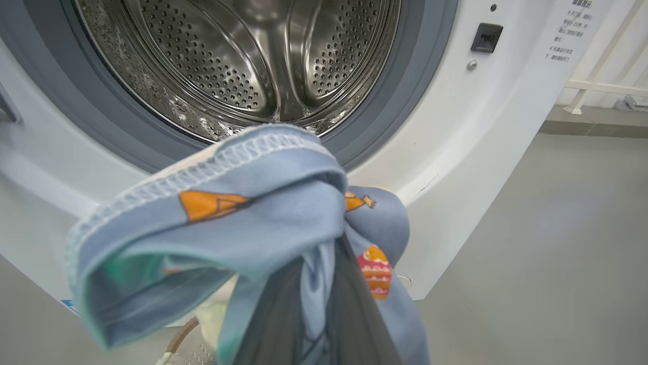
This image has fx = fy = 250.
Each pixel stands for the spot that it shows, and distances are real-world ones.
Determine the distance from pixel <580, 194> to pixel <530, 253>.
About 44.7 cm

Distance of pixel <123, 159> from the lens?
About 23.1 cm

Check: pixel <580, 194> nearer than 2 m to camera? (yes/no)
Yes

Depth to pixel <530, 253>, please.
About 61.6 cm

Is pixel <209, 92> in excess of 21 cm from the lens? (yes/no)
Yes

